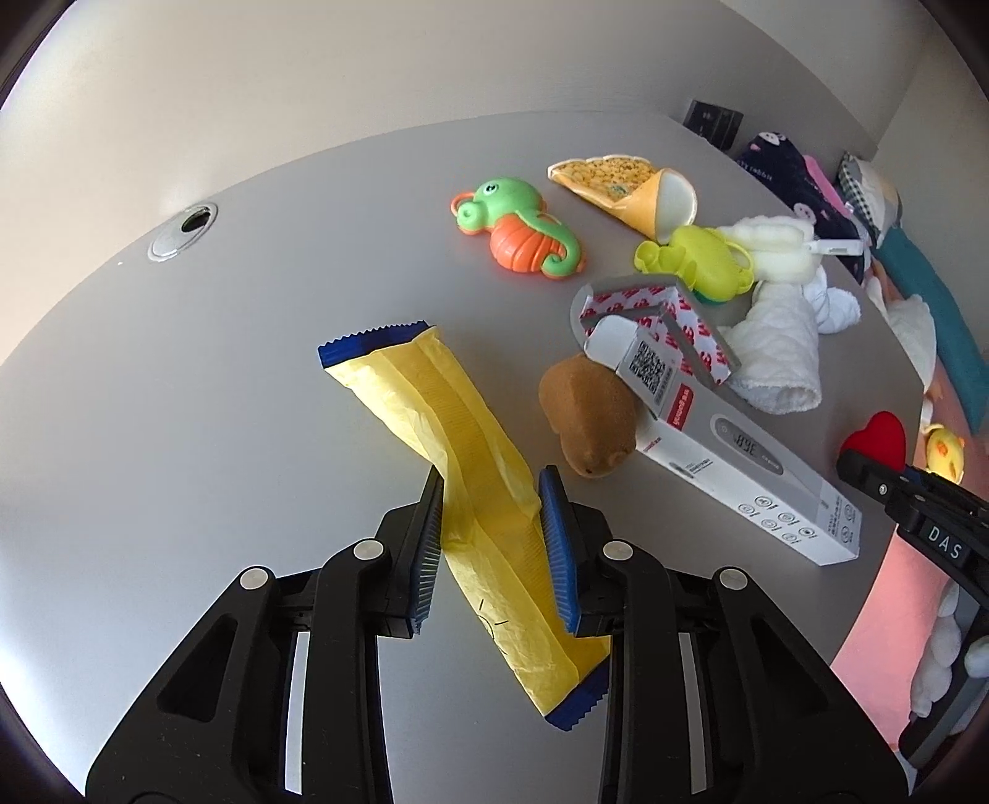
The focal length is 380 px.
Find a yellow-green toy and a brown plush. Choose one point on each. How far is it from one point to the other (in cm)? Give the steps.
Yellow-green toy: at (705, 263), depth ≈ 18.3 cm
Brown plush: at (588, 421), depth ≈ 12.5 cm
Gap in the image plane ≈ 12.0 cm
Depth gap = 18.3 − 12.5 = 5.8 cm
Total distance = √(gap in the image plane² + depth gap²) = √(12.0² + 5.8²) = 13.3 cm
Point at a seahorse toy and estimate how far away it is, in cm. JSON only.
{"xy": [526, 229], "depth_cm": 17.9}
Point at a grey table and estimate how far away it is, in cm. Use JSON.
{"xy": [217, 384], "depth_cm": 14.5}
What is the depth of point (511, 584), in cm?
9.7
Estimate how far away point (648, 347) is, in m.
0.138
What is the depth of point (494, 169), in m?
0.246
